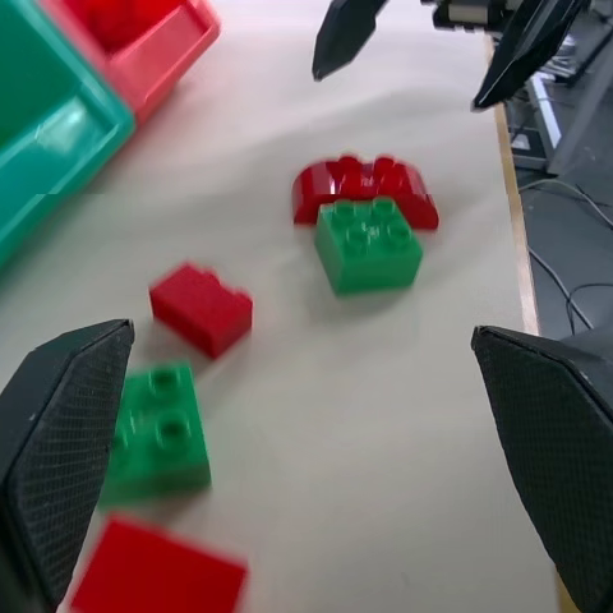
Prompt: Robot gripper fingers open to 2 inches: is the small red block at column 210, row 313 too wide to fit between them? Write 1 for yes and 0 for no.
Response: 0

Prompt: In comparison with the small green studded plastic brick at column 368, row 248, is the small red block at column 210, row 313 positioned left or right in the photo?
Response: left

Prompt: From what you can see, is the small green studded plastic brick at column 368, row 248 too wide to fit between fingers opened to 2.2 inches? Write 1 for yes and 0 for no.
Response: 0

